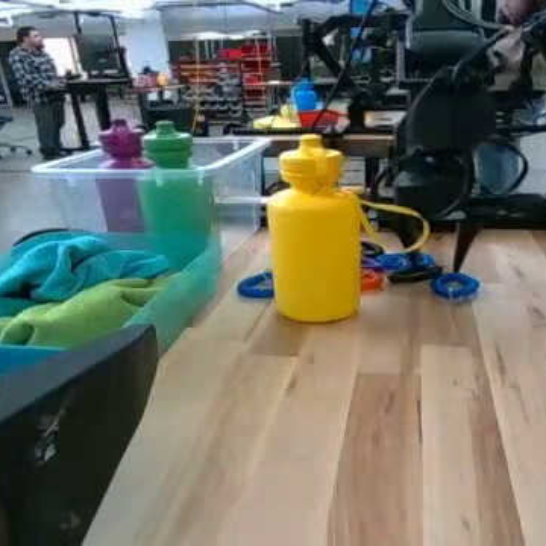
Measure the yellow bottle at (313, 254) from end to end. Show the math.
Physical size ≈ 18.1 cm
Edges: (313, 135), (313, 322)
Size in pixels = 322 − 135 = 187 px
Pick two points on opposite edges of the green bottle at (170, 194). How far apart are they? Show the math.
Physical size ≈ 8.6 cm
Edges: (142, 198), (213, 190)
Size in pixels = √((213 − 142)² + (198 − 190)²) = 71 px
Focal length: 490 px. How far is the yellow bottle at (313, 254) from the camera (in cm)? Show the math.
Distance from the camera = focal length × physical size / size in pixels = 490 × 18.1 / 187 = 47.4 cm
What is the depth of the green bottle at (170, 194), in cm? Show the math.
Distance from the camera = focal length × physical size / size in pixels = 490 × 8.6 / 71 = 59.4 cm
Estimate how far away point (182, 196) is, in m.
0.574
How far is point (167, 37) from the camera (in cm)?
336.8
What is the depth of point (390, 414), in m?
0.370
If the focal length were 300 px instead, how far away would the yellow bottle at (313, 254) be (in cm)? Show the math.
Distance from the camera = focal length × physical size / size in pixels = 300 × 18.1 / 187 = 29.0 cm
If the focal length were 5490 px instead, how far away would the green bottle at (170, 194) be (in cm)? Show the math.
Distance from the camera = focal length × physical size / size in pixels = 5490 × 8.6 / 71 = 665.0 cm
